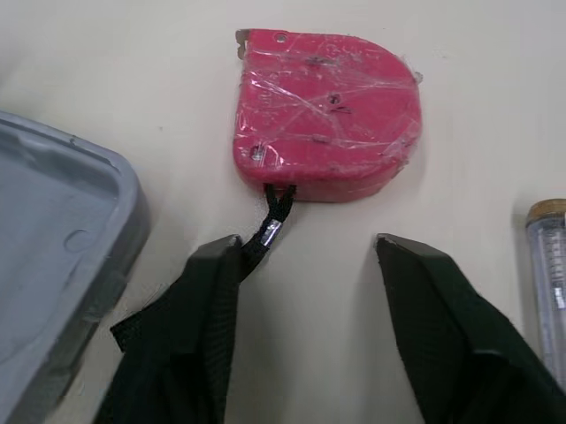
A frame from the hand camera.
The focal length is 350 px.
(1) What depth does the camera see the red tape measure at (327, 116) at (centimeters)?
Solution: 10
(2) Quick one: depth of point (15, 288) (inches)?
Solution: 4
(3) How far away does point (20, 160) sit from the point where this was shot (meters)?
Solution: 0.11
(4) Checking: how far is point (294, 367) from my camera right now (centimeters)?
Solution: 9
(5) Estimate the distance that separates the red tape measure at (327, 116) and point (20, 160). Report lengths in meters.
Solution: 0.09
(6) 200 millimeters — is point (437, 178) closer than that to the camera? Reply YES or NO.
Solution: YES
